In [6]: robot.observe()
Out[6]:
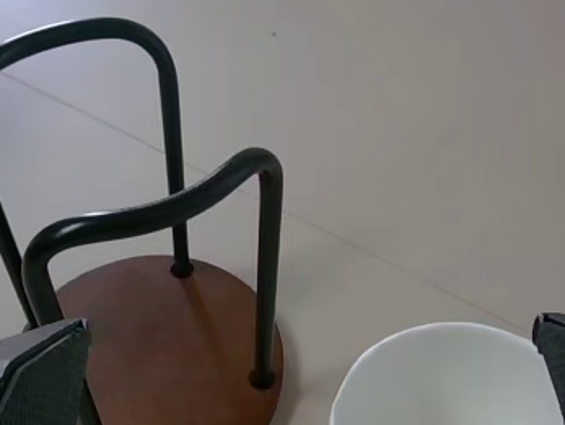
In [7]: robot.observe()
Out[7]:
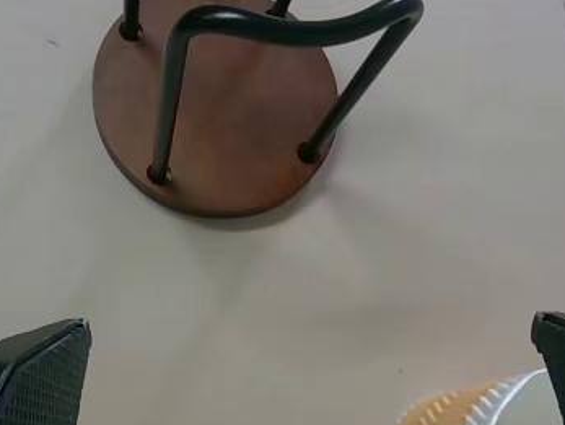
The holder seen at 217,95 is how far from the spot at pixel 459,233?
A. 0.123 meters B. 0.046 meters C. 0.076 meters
A. 0.123 meters

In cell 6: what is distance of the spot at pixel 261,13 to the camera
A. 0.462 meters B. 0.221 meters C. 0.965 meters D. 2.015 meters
A. 0.462 meters

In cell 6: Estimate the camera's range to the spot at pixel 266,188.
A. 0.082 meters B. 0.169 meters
B. 0.169 meters

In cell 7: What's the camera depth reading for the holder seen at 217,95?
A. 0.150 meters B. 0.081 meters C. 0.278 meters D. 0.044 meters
C. 0.278 meters

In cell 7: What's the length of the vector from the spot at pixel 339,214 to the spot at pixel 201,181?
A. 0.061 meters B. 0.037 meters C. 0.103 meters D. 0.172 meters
A. 0.061 meters

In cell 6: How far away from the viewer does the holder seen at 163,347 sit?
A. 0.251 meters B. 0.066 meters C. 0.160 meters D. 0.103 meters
A. 0.251 meters

